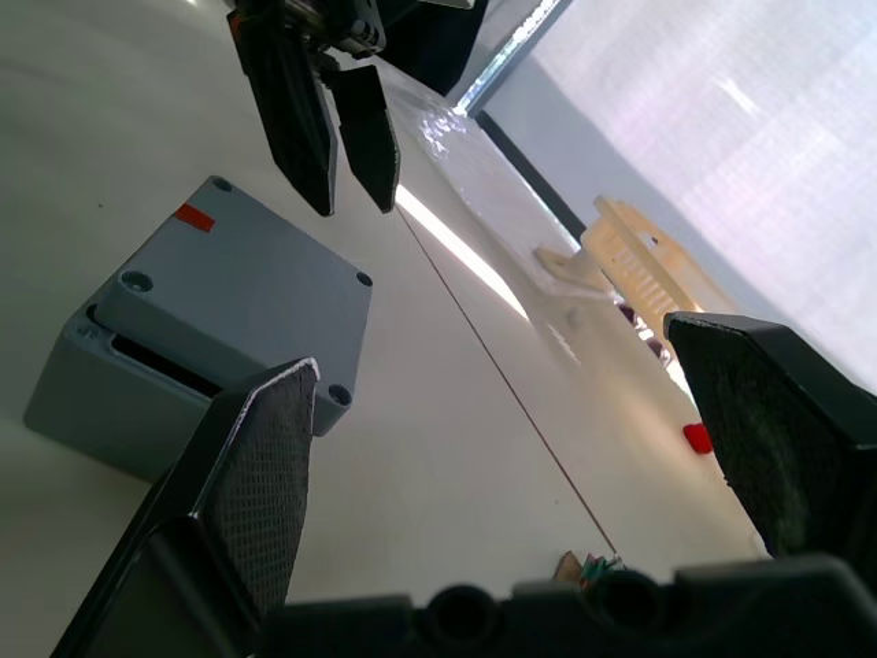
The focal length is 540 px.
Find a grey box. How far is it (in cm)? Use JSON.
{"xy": [229, 295], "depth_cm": 14.1}
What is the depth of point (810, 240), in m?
0.830
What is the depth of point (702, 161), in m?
0.908
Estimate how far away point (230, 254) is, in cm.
15.4
